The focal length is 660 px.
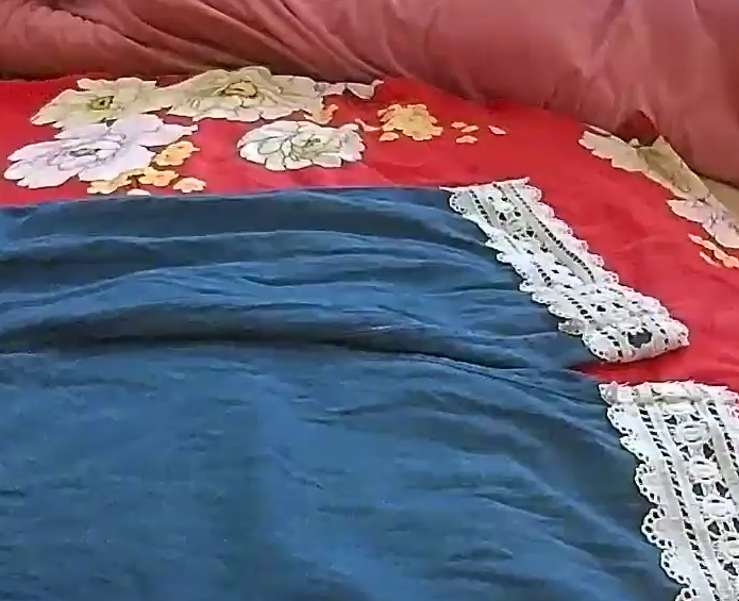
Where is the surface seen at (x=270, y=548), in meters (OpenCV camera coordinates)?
(-0.028, 0.073, 0.181)

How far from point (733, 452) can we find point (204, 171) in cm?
39.3

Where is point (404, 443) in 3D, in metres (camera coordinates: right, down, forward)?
(0.013, 0.051, 0.235)

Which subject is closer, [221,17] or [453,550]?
[453,550]

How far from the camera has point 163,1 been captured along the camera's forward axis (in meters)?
0.718

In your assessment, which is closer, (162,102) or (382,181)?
(382,181)

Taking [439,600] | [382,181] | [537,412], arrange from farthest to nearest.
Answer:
[382,181] → [537,412] → [439,600]

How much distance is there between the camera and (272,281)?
333 millimetres

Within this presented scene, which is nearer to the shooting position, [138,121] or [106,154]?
[106,154]

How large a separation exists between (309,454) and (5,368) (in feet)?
0.451

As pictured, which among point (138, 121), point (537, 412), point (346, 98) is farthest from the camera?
point (346, 98)

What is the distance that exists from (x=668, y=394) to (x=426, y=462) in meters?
0.127

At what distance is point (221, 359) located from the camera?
0.875ft

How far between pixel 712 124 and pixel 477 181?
0.337m

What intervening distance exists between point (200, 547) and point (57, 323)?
0.139 m

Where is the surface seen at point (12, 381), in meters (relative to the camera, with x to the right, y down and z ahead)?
(-0.147, 0.029, 0.241)

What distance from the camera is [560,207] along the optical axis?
0.473 metres

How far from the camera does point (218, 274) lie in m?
0.324

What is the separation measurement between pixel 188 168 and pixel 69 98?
0.286 meters

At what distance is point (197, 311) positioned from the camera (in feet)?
0.918

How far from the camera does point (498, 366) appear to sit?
0.294m

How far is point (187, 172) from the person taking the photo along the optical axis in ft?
1.553

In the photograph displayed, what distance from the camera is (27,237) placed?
0.360 m
